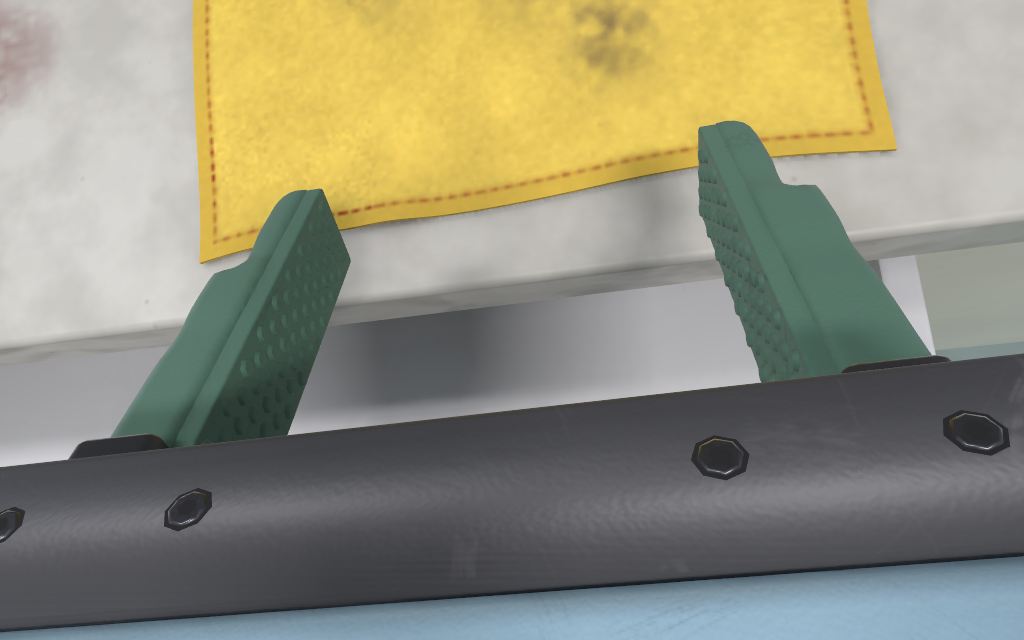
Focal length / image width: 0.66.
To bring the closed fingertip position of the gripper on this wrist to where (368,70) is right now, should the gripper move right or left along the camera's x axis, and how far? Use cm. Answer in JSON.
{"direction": "left", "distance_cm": 4.3}

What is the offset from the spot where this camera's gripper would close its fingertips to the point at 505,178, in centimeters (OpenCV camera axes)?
(-0.2, -1.3, 4.3)

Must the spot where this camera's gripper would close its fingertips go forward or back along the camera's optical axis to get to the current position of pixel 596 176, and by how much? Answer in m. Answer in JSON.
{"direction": "forward", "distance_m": 0.038}

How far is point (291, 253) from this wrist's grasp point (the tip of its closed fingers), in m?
0.05

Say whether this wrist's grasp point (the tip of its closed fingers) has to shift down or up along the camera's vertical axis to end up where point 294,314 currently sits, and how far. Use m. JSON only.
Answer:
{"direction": "down", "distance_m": 0.026}

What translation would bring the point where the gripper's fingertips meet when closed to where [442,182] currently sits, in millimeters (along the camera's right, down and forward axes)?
(-20, -13, 46)

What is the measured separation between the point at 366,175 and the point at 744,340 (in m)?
0.19

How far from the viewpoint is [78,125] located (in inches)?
8.75

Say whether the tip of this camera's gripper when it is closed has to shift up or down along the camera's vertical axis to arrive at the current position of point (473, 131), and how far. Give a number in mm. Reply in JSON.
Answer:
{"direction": "up", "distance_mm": 28}

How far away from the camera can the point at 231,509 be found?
2.57 inches

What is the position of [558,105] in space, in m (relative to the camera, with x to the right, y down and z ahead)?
(0.013, -0.061, 0.195)

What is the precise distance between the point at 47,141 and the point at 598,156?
0.590 ft

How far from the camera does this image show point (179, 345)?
111 mm

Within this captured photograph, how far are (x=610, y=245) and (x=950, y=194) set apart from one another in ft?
0.28

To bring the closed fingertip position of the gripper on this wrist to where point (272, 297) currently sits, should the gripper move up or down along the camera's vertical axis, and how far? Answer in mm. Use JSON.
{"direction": "down", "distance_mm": 23}

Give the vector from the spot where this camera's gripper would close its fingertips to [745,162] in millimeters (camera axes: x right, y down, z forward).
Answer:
(42, -1, -28)

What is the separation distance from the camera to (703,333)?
0.32m

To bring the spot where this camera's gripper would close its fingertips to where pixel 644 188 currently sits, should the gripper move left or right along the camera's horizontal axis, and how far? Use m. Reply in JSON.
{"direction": "right", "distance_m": 0.036}

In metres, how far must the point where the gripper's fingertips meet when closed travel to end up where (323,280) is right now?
0.04

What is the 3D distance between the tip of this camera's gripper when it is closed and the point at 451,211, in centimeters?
4.7
